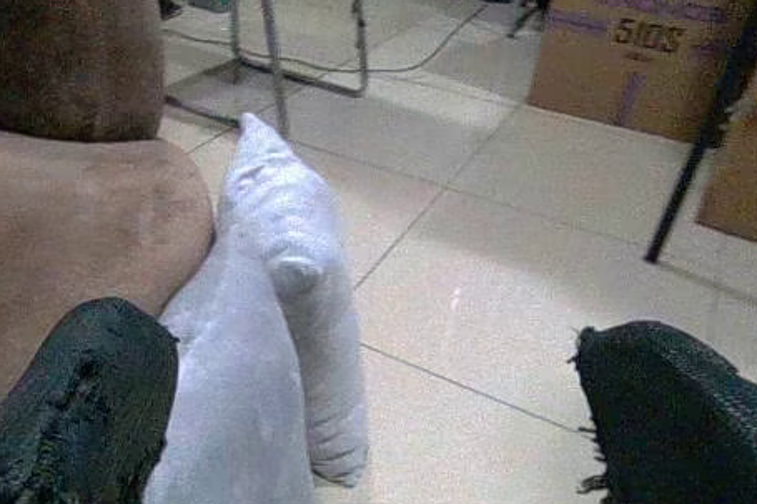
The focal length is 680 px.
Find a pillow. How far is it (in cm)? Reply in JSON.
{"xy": [273, 198], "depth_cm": 65.3}
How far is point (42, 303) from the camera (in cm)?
50.4
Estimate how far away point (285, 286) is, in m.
0.587
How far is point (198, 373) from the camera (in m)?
0.448
